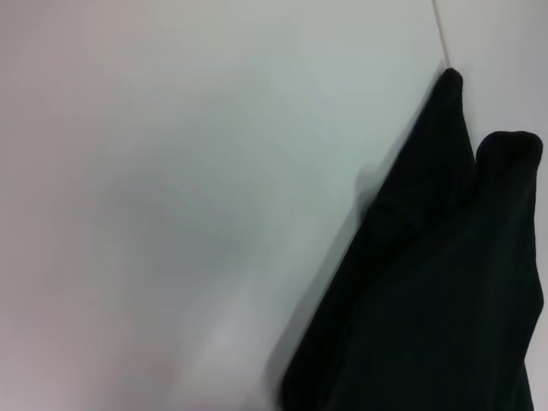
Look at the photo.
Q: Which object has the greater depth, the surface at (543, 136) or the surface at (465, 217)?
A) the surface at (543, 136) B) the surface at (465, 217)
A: A
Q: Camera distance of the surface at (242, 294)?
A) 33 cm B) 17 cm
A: B
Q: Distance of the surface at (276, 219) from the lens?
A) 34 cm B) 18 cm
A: B
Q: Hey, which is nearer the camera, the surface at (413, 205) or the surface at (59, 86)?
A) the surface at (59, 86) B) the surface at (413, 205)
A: A
